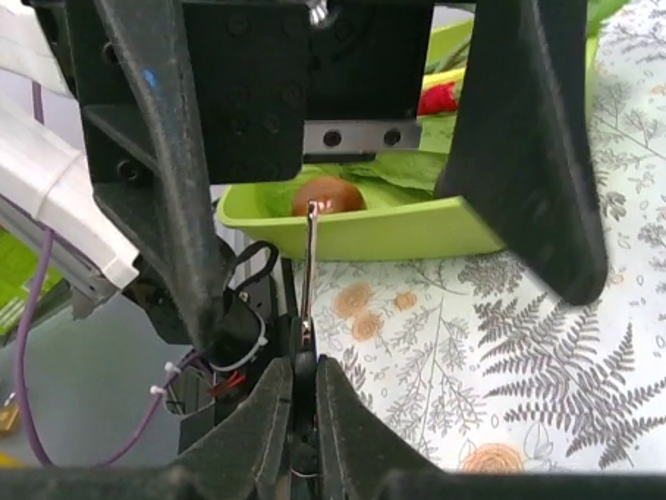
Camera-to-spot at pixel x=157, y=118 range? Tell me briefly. 10.8 cm, roughly.
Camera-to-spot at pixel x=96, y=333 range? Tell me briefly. 74.5 cm, roughly.
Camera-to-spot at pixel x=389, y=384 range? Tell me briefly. 43.0 cm, roughly.
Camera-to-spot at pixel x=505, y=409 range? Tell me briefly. 36.8 cm, roughly.
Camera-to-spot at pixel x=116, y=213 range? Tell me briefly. 14.7 cm, roughly.
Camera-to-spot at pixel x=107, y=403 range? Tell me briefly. 61.3 cm, roughly.
